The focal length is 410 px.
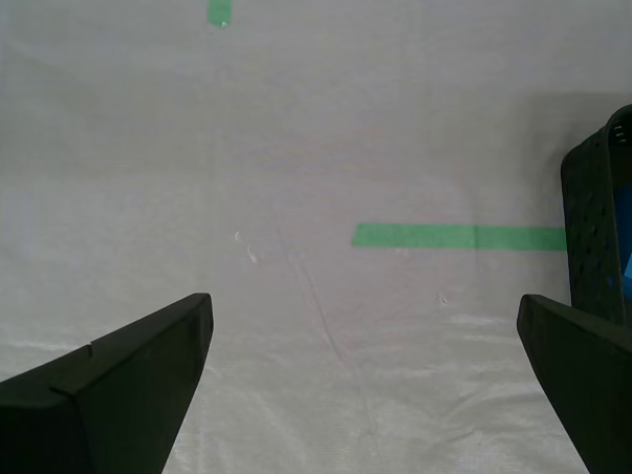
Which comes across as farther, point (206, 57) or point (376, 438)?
point (206, 57)

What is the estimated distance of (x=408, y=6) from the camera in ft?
1.131

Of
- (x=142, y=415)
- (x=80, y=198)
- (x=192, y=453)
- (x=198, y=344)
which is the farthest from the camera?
(x=80, y=198)

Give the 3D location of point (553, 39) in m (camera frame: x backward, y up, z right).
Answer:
(-0.340, 0.166, 0.200)

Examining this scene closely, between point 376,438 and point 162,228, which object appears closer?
point 376,438

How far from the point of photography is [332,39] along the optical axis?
0.340 metres

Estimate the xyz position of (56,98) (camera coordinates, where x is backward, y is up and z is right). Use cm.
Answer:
(-33.1, 11.0, -20.7)

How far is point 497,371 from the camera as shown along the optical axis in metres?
0.298

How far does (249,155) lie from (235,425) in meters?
0.200

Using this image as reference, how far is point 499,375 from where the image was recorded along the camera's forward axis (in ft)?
0.975

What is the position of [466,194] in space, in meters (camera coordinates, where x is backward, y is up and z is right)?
(-0.319, 0.033, 0.118)

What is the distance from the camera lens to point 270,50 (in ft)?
1.108

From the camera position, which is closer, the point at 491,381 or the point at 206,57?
the point at 491,381

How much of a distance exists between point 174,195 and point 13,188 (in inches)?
4.88

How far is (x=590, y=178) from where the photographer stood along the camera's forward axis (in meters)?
0.283

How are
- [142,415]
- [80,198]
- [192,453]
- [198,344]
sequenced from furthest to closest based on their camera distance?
[80,198], [192,453], [198,344], [142,415]

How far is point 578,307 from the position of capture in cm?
30.0

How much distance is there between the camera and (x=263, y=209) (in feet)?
1.037

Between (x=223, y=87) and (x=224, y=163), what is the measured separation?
63 millimetres

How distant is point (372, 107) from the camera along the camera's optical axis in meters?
0.330

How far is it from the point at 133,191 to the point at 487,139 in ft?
0.921

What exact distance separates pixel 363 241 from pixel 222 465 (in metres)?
0.188

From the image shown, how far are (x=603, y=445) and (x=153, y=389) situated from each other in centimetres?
8.6
